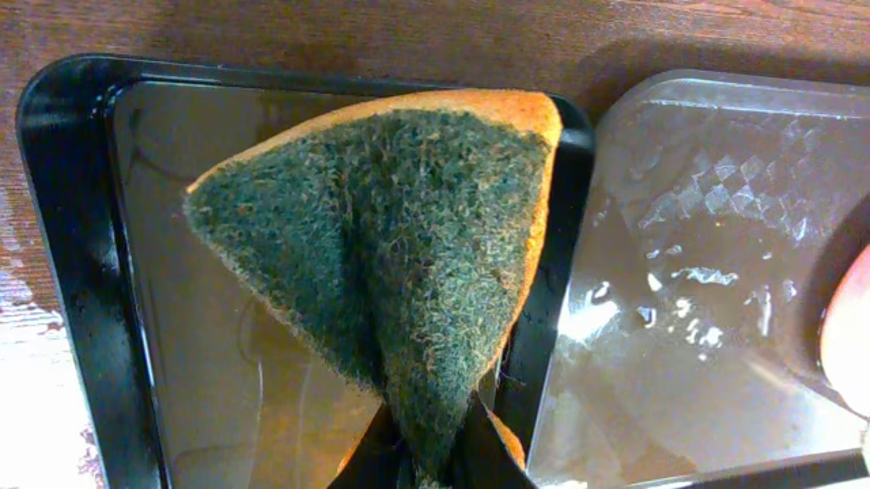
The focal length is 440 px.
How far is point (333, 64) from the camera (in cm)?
17.8
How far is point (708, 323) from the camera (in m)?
0.28
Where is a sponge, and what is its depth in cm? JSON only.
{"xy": [373, 216], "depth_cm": 7.4}
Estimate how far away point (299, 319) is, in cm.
7.8
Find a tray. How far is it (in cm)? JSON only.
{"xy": [224, 412], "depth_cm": 22.0}
